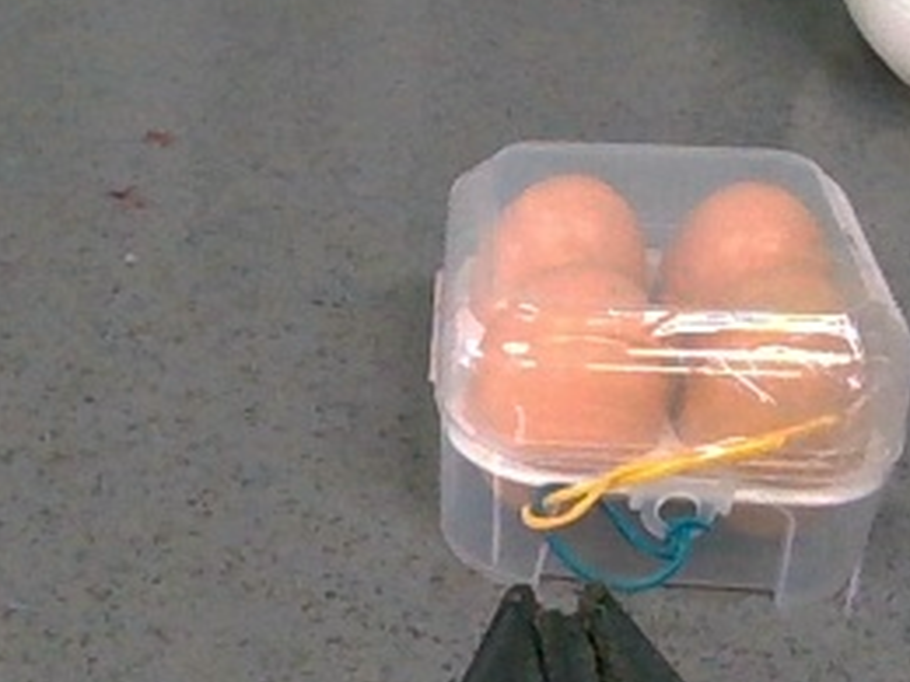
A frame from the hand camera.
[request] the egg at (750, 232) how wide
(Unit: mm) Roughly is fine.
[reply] 37 millimeters.
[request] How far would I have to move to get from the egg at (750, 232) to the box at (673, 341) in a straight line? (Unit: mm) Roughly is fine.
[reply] 48 millimeters.
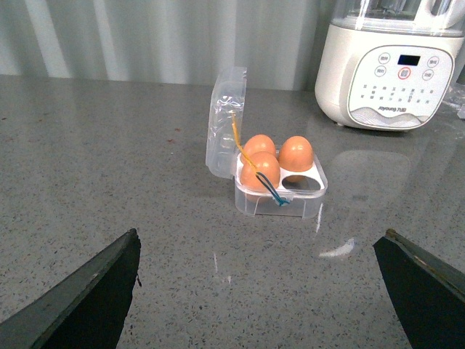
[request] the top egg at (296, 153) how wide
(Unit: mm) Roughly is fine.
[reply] 38 millimeters.
